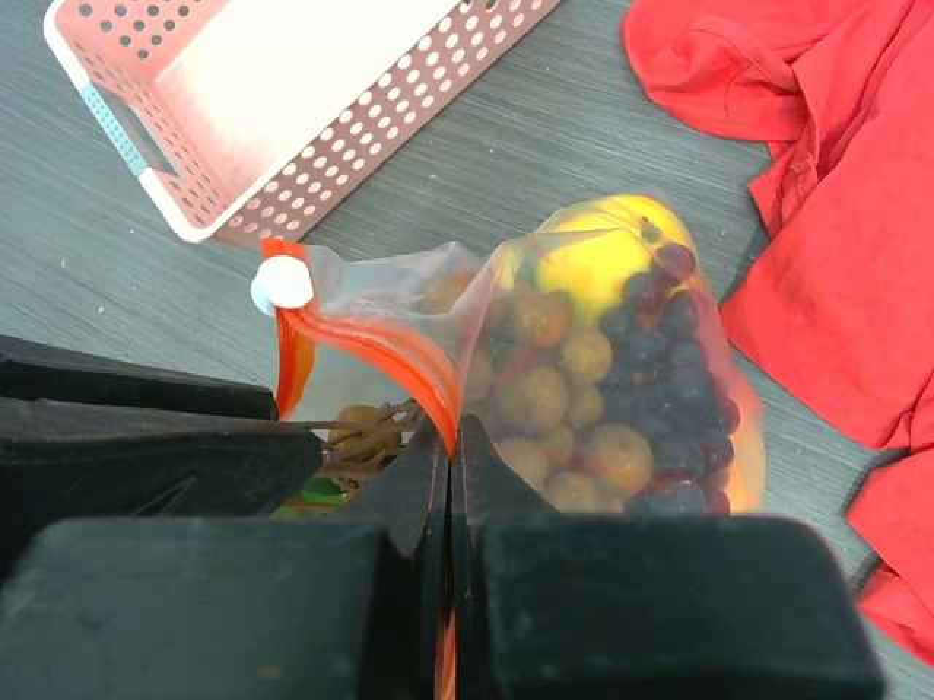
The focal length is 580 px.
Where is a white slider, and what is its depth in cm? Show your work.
Position in the image: (280, 285)
Endpoints: (272, 257), (288, 308)
Size in pixels = √((288 - 272)² + (308 - 257)²) = 53 px
Real size ≈ 1.5 cm
Distance = focal length · real size / size in pixels = 580 · 1.5 / 53 = 16.4 cm
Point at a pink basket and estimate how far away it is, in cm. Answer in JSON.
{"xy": [219, 193], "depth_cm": 40.3}
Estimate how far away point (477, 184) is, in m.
0.374
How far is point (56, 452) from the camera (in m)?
0.090
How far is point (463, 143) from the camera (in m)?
0.379
